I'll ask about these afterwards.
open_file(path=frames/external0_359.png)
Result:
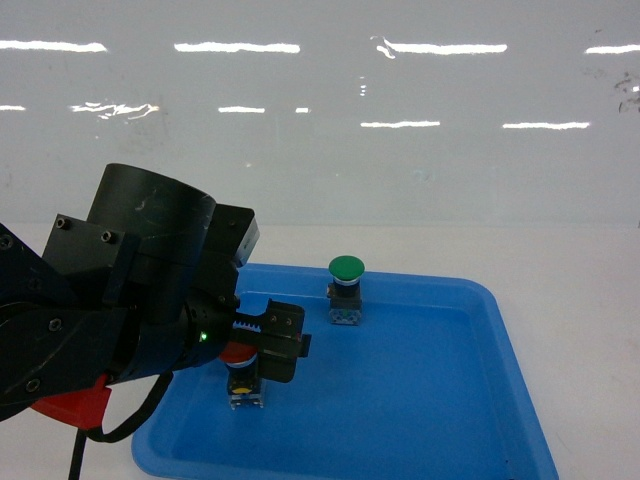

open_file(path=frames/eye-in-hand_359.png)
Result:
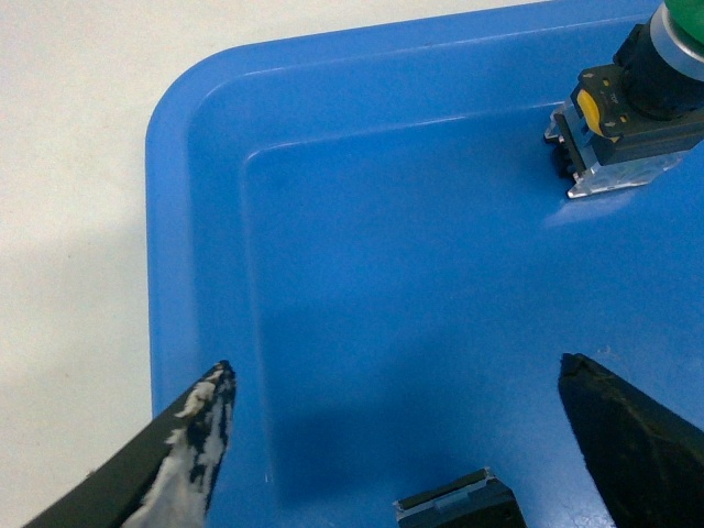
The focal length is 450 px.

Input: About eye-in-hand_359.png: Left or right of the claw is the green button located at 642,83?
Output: Right.
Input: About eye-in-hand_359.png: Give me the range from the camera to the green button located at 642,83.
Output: About 123 mm.
